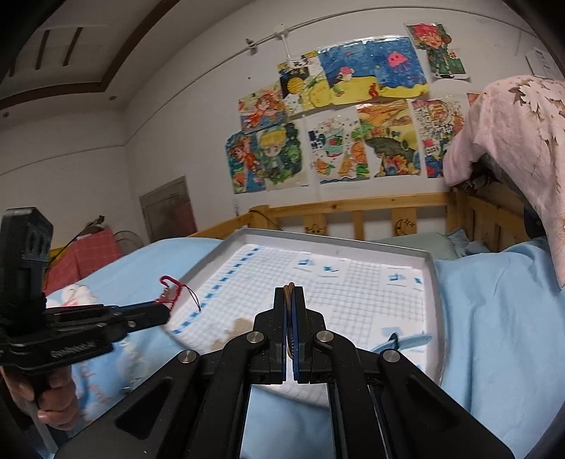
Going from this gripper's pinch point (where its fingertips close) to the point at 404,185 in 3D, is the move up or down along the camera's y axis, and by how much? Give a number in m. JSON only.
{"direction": "up", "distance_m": 0.276}

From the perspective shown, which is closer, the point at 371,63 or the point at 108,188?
the point at 371,63

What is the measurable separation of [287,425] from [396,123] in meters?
1.062

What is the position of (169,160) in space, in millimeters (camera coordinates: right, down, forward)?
(-947, -639, 1525)

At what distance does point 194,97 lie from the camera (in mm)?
1227

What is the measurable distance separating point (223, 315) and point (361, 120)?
3.185 ft

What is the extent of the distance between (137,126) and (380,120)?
87.51 inches

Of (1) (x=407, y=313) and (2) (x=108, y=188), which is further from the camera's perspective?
(2) (x=108, y=188)

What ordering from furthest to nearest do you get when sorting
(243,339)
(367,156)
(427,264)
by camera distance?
(367,156), (427,264), (243,339)

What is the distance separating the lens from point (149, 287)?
321 mm

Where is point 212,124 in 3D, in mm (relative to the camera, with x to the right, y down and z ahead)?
(-475, -743, 1230)

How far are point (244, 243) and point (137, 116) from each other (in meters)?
2.299

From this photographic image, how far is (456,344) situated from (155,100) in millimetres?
2315

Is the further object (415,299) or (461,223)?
(461,223)

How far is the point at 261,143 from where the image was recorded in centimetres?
112.2

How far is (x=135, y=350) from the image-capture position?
0.221 metres

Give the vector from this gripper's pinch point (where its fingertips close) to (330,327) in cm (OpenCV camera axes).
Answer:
(5.2, 6.6, 10.3)

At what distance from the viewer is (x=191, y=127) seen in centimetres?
132.0

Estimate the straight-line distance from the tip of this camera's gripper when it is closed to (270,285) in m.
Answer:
0.184

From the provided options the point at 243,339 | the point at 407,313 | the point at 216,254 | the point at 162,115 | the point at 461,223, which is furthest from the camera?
the point at 162,115

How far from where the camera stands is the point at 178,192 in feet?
5.180

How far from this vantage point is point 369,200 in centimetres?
92.7

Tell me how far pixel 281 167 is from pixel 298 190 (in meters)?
0.158

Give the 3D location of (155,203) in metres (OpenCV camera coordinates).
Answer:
(-1.229, -0.328, 1.799)

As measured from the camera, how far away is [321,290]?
0.289 m

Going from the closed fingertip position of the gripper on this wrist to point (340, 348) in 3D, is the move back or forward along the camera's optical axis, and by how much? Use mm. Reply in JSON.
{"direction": "back", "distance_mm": 59}

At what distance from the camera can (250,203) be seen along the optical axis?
4.199 ft
